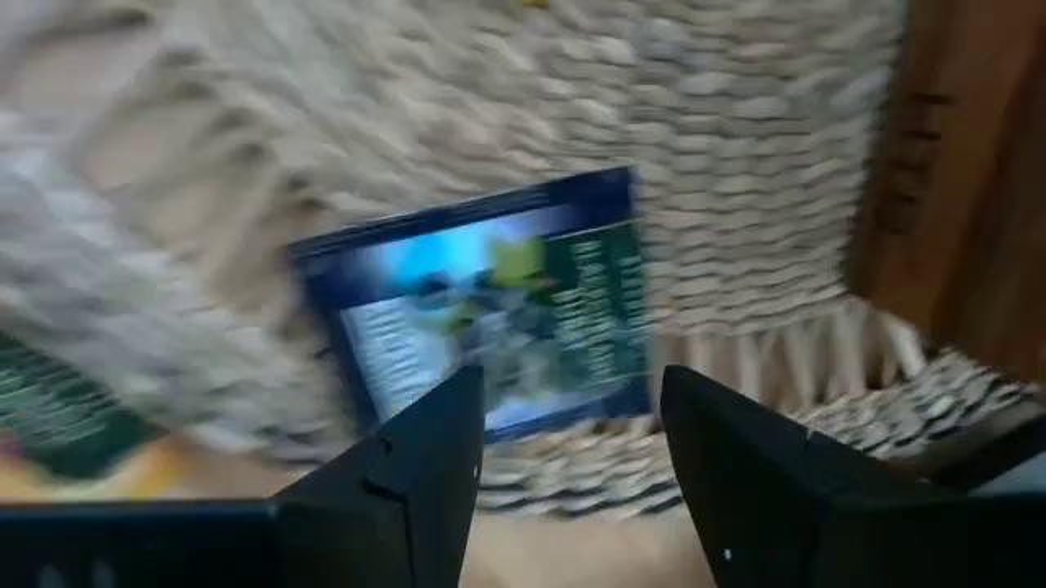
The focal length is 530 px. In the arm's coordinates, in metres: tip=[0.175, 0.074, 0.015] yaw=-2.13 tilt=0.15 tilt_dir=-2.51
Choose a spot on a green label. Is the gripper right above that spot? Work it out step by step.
Green label: pixel (492, 311)
Spot straight below the gripper: (559, 329)
Offset right in the picture ≈ -0.017 m
Offset up in the picture ≈ 0.006 m
Picture right, in the arm's axes = (cos(yaw), sin(yaw)) = (cos(-2.13), sin(-2.13)) = (-0.531, -0.848)
Picture up, in the arm's axes = (-sin(yaw), cos(yaw)) = (0.848, -0.531)
Move = offset right × picture right + offset up × picture up = -0.017 × (-0.531, -0.848) + 0.006 × (0.848, -0.531) = (0.014, 0.011) m
Target = tip + move = (0.175, 0.074) + (0.014, 0.011) = (0.189, 0.085) m
Distance to move = √(0.014² + 0.011²) = 0.018 m
Lined up (within 0.02 m)? 0.018 < 0.02, so yes
